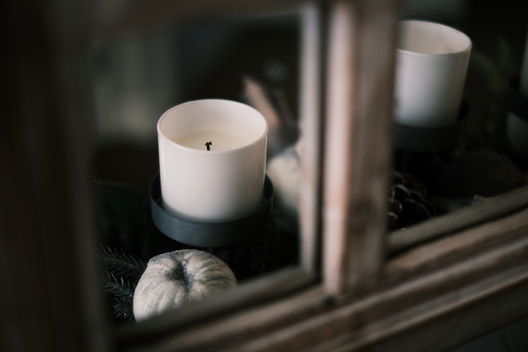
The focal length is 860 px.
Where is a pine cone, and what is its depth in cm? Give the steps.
Position in the image: (407, 202)
Edges: (407, 174), (408, 225)
Size in the image = √((408 − 407)² + (225 − 174)²) = 51 px
Actual size ≈ 4.1 cm
Depth = focal length × actual size ÷ size in the image = 860 × 4.1 ÷ 51 = 69.1 cm
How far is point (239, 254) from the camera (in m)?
0.686
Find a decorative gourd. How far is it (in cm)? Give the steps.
Position in the image: (179, 280)
Edges: (134, 297), (227, 265)
Size in the image = √((227 − 134)² + (297 − 265)²) = 98 px
Actual size ≈ 6.9 cm
Depth = focal length × actual size ÷ size in the image = 860 × 6.9 ÷ 98 = 60.6 cm
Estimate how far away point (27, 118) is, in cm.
43.5
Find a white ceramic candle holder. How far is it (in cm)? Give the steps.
Position in the image: (212, 160)
Edges: (210, 221), (214, 99)
Size in the image = √((214 − 210)² + (221 − 99)²) = 122 px
Actual size ≈ 9.2 cm
Depth = focal length × actual size ÷ size in the image = 860 × 9.2 ÷ 122 = 64.9 cm
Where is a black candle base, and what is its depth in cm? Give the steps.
Position in the image: (209, 228)
Edges: (153, 221), (268, 223)
Size in the image = √((268 − 153)² + (223 − 221)²) = 115 px
Actual size ≈ 8.4 cm
Depth = focal length × actual size ÷ size in the image = 860 × 8.4 ÷ 115 = 62.8 cm
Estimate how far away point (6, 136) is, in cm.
43.5
